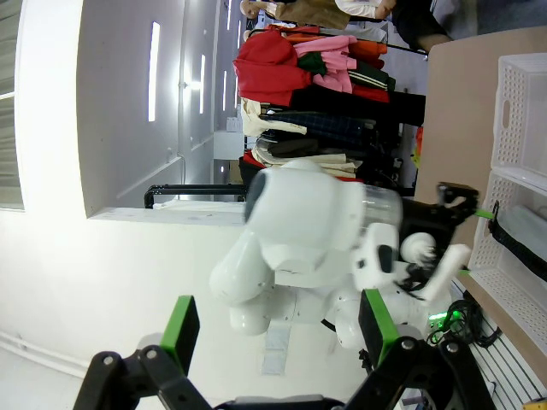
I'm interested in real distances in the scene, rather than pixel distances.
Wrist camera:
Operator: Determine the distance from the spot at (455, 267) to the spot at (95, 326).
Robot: Somewhere around 2.61 metres.
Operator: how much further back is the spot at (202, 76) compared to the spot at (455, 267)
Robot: Looks like 4.41 metres.
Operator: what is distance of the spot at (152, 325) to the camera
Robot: 2.08 metres from the camera.
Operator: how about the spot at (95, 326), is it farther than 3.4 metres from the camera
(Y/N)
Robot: N
